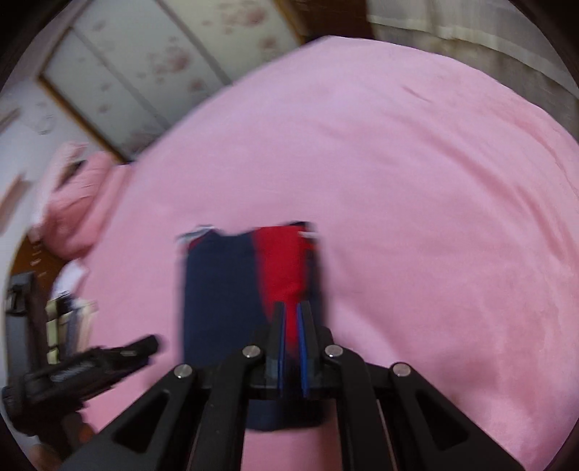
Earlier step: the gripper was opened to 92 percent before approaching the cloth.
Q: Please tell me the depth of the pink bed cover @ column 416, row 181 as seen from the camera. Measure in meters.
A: 0.193 m
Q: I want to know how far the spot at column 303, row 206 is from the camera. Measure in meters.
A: 0.255 m
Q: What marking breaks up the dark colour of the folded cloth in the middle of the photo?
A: A red stripe runs down the dark folded cloth.
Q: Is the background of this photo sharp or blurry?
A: Somewhat blurry
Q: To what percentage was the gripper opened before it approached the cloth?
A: The gripper was opened to 92 percent.
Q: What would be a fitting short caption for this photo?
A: Gripper reaching for folded cloth on a bed
